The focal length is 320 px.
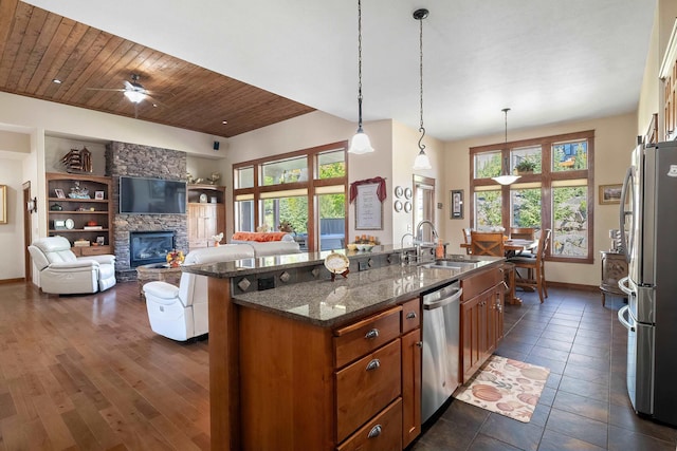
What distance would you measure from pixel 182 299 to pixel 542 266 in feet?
18.4

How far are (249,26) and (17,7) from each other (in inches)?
108

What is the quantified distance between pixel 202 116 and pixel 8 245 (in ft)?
17.1

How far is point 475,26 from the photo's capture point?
3.07 meters

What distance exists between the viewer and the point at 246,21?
2.99 meters

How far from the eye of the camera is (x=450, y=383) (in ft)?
7.44

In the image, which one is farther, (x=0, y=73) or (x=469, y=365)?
(x=0, y=73)

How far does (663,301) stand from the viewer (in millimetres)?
2025

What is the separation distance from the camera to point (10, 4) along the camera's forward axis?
349cm

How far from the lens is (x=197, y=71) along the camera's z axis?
195 inches

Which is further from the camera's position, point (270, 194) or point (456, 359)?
point (270, 194)

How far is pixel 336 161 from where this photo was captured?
6875mm

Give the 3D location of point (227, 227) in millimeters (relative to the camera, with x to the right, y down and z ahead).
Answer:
(-3249, 62, 9484)

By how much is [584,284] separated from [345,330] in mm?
6416

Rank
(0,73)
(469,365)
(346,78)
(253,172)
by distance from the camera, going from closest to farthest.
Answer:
(469,365) → (346,78) → (0,73) → (253,172)

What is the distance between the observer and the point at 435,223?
7316 mm

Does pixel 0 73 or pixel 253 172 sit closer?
pixel 0 73

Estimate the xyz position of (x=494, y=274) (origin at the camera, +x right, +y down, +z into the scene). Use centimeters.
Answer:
(147, 46, 304)

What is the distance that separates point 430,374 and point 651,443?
132 cm

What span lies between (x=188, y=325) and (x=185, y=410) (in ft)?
4.18

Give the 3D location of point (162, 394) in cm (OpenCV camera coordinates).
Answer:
(-135, 130, 248)

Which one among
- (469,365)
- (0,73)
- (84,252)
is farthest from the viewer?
(84,252)

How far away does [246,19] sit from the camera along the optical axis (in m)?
2.96
